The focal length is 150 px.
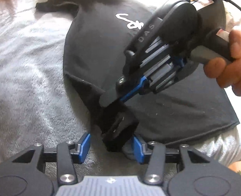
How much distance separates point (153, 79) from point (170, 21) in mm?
76

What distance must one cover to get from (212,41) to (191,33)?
0.98 inches

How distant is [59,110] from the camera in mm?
203

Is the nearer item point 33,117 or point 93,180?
point 93,180

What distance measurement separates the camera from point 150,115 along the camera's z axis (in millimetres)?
245

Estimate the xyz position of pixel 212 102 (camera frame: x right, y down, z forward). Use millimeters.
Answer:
(241, 9, 323)

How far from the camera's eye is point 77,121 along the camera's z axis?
204mm

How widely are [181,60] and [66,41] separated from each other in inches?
8.82

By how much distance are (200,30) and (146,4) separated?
504 millimetres

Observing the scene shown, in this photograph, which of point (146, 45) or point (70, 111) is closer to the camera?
point (146, 45)

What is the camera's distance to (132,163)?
0.202 metres

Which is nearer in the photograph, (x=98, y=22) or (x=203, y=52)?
(x=203, y=52)

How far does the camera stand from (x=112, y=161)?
195mm

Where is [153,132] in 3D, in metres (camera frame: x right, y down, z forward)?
(0.056, 0.057, 0.231)

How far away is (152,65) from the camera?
15.3cm

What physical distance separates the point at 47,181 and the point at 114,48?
28.8 cm

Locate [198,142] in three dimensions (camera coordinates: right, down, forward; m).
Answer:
(0.162, 0.089, 0.258)

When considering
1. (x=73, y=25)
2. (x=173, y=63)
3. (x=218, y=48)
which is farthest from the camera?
(x=73, y=25)

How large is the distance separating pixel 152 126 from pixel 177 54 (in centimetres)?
13.0

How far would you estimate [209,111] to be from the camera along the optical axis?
0.985 ft

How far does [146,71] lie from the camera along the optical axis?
6.56 inches

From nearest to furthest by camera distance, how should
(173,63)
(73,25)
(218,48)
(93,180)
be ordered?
(93,180) < (218,48) < (173,63) < (73,25)

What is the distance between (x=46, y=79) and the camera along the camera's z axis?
21.8cm
